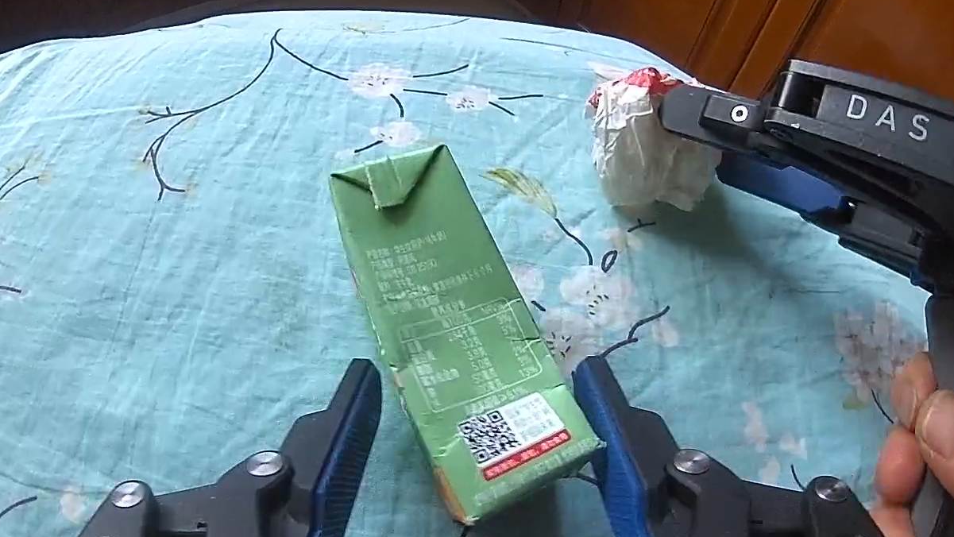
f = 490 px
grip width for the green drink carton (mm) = 34
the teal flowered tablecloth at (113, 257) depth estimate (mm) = 138
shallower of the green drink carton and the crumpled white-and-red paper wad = green drink carton
